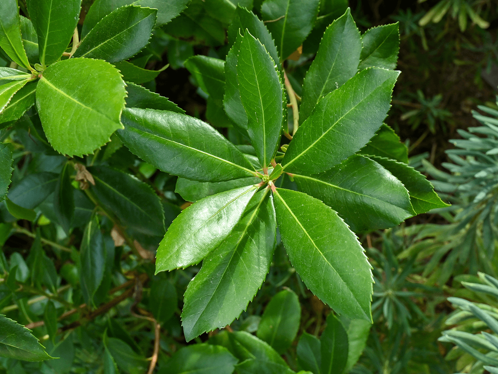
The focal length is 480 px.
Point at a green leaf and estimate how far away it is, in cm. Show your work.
Location: (231, 269)
Edges: (190, 339), (269, 196)
Span in the image = sqrt((269 - 190)**2 + (339 - 196)**2) = 163 px
Actual span ~ 8.5 cm
Distance from the camera = focal length * actual span / span in the image = 480 * 8.5 / 163 = 25.0 cm
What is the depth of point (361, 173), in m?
0.26
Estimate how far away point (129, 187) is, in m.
0.33
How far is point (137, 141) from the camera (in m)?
0.23
